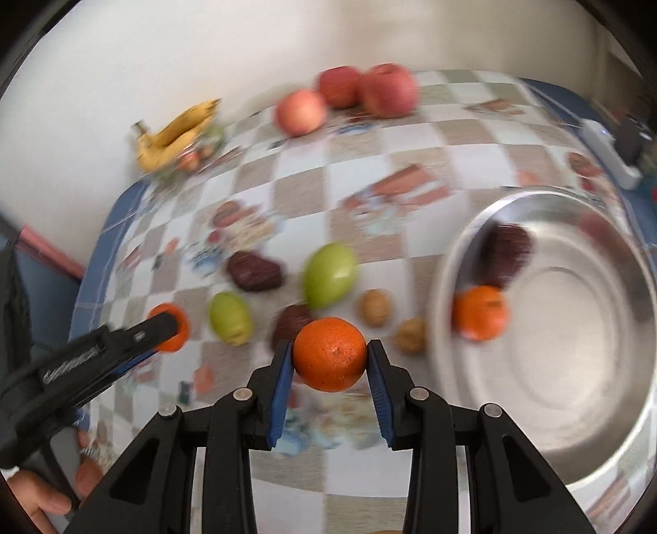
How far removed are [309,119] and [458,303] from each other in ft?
0.922

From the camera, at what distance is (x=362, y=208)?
22.0 centimetres

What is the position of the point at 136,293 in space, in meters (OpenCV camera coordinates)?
(-0.284, 0.017, 0.297)

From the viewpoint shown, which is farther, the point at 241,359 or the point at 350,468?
the point at 241,359

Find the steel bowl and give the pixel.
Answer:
(575, 403)

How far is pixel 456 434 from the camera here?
0.202 feet

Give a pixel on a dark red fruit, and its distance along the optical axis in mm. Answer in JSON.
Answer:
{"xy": [507, 253], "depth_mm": 143}

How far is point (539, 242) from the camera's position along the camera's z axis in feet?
0.506

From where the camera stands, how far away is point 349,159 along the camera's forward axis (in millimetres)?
248

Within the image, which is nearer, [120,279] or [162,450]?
[162,450]

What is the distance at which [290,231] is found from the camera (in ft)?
0.783

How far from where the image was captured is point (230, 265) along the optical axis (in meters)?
0.210

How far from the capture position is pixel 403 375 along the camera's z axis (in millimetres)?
87

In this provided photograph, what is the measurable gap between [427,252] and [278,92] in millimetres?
413

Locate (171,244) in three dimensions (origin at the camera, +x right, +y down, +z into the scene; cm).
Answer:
(-21.9, -5.3, 30.4)

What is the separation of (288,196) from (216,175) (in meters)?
0.166

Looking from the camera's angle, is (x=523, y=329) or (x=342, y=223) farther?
(x=342, y=223)

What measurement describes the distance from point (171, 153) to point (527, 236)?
495mm

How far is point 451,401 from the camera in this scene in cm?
11.4
